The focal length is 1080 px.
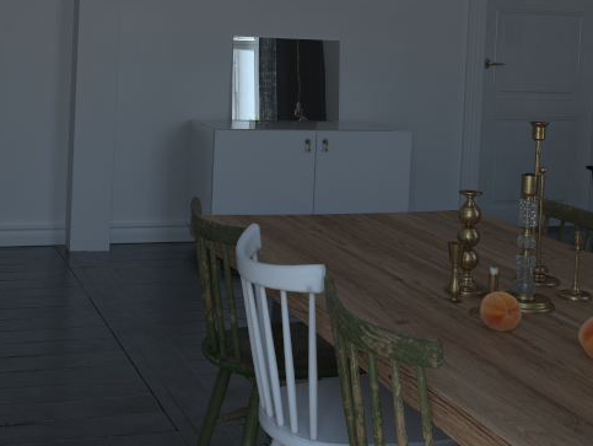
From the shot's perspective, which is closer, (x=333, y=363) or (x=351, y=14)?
(x=333, y=363)

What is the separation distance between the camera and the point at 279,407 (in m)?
2.51

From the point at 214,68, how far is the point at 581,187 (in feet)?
9.17

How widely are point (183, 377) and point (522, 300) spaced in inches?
75.0

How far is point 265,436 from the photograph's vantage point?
3657mm

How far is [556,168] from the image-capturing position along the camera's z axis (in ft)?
24.5

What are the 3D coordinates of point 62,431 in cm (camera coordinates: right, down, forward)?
(-75, 66, 361)

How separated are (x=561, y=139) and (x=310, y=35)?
6.60 feet

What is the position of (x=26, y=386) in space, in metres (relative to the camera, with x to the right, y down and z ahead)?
(-0.97, 0.57, 3.99)

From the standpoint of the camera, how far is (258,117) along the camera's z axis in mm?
6539

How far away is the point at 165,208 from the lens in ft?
21.3

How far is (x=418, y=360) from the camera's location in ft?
6.22

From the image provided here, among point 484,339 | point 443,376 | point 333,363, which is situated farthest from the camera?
point 333,363

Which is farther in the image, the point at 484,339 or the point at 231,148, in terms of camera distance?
the point at 231,148

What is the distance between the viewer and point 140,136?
20.9 ft

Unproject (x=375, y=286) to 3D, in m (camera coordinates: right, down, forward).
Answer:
(0.19, 0.15, 2.68)

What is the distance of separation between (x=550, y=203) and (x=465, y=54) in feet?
12.1

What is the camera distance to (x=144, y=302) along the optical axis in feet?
17.0

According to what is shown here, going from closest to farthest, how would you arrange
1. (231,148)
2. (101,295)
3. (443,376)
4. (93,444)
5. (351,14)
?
(443,376) < (93,444) < (101,295) < (231,148) < (351,14)

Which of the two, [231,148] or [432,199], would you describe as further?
[432,199]

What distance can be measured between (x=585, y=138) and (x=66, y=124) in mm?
3569

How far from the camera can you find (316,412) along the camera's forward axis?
2.43 m

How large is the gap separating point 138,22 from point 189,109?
608mm
